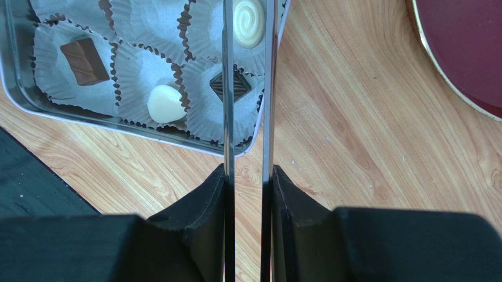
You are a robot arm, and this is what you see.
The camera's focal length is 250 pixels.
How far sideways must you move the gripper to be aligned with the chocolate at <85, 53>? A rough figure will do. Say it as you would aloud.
Left by five inches
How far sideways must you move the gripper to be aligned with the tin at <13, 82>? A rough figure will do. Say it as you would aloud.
Left by seven inches
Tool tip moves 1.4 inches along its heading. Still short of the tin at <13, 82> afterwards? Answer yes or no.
Yes
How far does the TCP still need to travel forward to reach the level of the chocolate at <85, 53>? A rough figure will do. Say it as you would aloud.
Four inches
